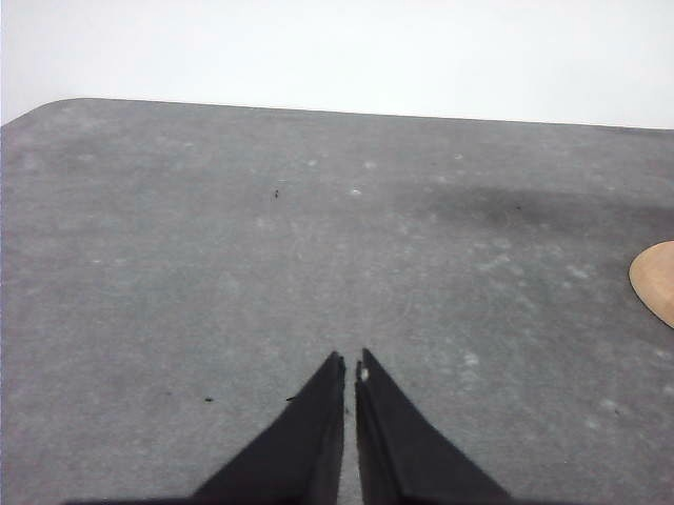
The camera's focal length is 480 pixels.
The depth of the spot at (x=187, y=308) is 313 mm.
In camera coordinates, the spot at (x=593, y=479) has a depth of 227 mm.
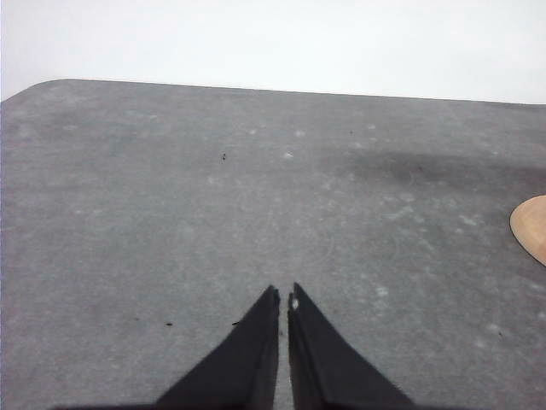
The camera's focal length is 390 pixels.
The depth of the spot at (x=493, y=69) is 686 mm.
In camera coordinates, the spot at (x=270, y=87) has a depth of 697 mm.
